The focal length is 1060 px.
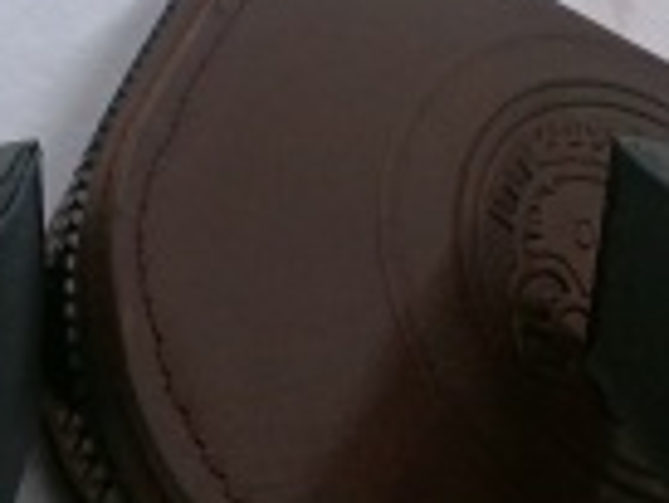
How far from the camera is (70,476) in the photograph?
0.10 metres

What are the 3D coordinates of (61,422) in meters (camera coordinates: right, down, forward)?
(-0.025, 0.016, 0.096)

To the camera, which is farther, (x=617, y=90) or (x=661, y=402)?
(x=617, y=90)

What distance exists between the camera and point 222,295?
0.325 ft

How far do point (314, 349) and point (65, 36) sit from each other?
55 millimetres

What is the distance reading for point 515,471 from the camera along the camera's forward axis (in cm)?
10.5

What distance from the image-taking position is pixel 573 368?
4.52 inches

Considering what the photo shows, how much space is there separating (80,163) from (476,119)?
0.05 meters

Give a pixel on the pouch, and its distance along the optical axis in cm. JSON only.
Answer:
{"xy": [466, 432], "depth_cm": 10.5}

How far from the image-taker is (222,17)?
115 mm

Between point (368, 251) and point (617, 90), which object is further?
point (617, 90)

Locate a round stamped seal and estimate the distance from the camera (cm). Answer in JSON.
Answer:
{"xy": [564, 212], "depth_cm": 12.6}

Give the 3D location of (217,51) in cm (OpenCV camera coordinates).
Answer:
(-1.3, -2.1, 11.2)

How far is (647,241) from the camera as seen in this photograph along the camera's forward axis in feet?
0.32

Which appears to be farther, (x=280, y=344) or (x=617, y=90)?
(x=617, y=90)

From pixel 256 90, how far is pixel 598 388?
47mm

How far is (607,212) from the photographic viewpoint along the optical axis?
0.11 meters

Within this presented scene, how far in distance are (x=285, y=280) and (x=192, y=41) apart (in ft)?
0.09

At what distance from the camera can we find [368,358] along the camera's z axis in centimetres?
10.3
